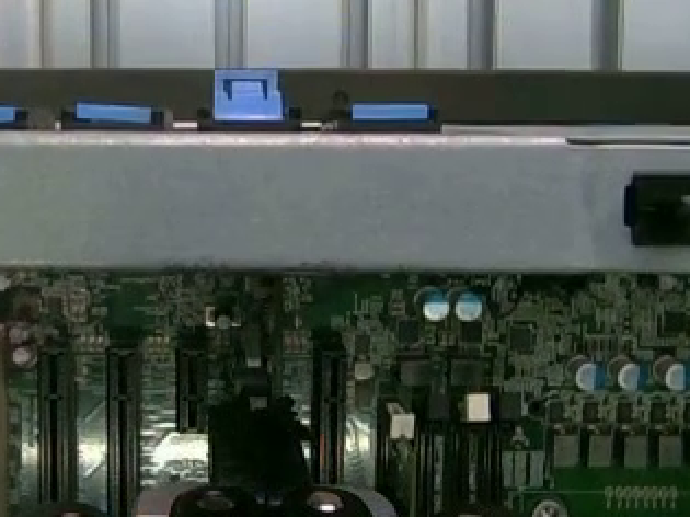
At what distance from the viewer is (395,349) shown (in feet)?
0.876

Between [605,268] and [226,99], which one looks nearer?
[605,268]

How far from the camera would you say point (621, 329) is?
0.276 metres

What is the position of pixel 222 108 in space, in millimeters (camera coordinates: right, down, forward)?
(-19, -23, 133)

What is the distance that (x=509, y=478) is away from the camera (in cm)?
27.8

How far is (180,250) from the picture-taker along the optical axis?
105 mm

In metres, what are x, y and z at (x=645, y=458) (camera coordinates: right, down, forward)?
(0.086, 0.057, 0.274)

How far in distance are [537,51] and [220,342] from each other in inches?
5.32

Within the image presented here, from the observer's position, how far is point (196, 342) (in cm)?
25.9

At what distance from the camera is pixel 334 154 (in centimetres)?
10.5

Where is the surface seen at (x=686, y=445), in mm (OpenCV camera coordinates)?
(101, 55, 282)

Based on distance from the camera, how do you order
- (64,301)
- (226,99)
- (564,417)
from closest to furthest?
(226,99) → (64,301) → (564,417)

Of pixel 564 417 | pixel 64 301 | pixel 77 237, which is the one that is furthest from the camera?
pixel 564 417

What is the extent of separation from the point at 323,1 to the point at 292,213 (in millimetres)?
179

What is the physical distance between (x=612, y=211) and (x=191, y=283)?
0.164 meters

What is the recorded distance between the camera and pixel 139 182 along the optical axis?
4.04 inches

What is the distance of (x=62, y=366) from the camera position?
251 mm

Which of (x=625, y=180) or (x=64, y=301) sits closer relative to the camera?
(x=625, y=180)

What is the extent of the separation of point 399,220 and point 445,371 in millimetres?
166

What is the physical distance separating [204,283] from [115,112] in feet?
0.451

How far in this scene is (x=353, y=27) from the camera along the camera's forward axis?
27.0 cm

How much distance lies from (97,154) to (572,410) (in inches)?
8.21

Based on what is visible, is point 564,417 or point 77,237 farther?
point 564,417
